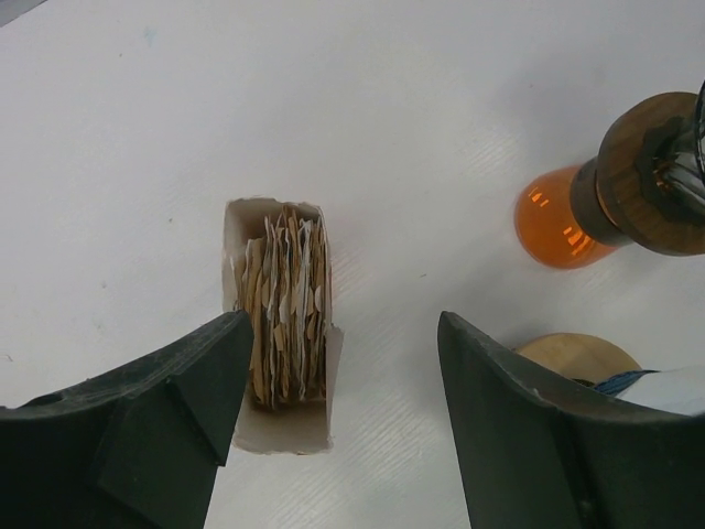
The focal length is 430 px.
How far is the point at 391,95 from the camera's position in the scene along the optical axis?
394mm

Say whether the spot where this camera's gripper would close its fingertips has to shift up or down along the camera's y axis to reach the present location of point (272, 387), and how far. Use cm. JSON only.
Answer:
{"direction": "down", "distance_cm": 6.1}

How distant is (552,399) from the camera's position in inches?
2.89

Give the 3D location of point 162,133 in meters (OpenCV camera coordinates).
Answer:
(-0.170, -0.118, 0.374)

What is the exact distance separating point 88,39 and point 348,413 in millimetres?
399

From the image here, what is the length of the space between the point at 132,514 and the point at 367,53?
405 mm

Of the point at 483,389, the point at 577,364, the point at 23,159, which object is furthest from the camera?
the point at 23,159

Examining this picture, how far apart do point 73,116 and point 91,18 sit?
93mm

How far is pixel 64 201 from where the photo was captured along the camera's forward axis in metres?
0.361

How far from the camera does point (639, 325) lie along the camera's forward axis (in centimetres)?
38.9

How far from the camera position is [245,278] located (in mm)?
239

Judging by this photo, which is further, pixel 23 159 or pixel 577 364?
pixel 23 159

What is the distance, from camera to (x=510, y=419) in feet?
0.250

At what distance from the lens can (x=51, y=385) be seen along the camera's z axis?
344 millimetres

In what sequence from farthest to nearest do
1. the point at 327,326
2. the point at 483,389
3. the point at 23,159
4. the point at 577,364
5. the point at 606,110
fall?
the point at 606,110, the point at 23,159, the point at 577,364, the point at 327,326, the point at 483,389

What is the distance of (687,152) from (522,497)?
8.20 inches

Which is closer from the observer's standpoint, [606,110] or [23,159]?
[23,159]

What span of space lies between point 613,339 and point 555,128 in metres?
0.202

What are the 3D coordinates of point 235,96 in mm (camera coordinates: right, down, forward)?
(-109, -154, 383)

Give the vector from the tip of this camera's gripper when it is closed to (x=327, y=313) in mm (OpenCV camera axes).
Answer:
(-13, 11, 112)

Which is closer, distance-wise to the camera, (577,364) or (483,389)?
(483,389)

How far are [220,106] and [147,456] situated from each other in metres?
0.362

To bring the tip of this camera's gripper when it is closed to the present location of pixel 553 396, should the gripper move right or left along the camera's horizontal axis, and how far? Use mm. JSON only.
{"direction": "right", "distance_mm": 39}

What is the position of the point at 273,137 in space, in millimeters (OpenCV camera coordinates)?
(-74, -116, 381)

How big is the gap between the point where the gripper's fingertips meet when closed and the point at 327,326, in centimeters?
11.5

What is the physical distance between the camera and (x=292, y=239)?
249 millimetres

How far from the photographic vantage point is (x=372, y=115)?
391mm
